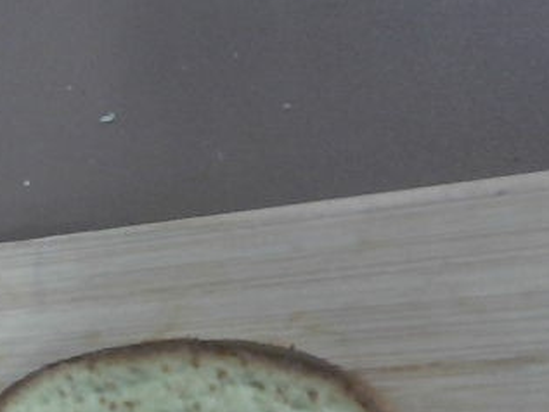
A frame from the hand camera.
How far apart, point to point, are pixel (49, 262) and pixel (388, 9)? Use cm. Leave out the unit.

10.6

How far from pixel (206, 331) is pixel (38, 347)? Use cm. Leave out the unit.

4.4

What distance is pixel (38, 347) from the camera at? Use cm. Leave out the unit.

19.9

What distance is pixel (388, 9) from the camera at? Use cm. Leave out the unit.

20.2

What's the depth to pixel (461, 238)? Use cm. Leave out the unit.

17.3

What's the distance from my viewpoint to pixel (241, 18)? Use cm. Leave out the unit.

21.4

